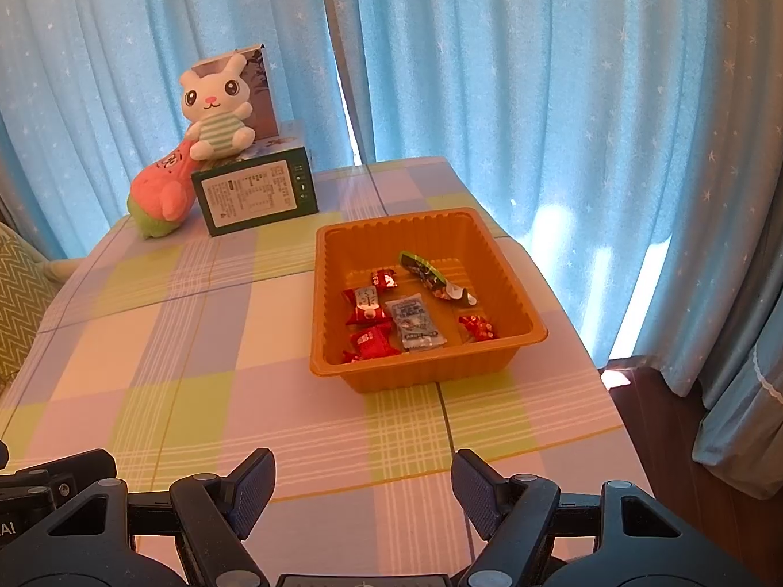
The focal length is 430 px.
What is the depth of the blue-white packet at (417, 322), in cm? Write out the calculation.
Real size ~ 4.0 cm
Edge pixels: (398, 331), (430, 317)
Apparent size = sqrt((430 - 398)**2 + (331 - 317)**2) = 35 px
Distance = focal length * real size / apparent size = 430 * 4.0 / 35 = 49.1 cm
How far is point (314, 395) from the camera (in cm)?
44.5
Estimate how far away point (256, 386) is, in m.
0.464
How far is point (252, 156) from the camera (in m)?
0.663
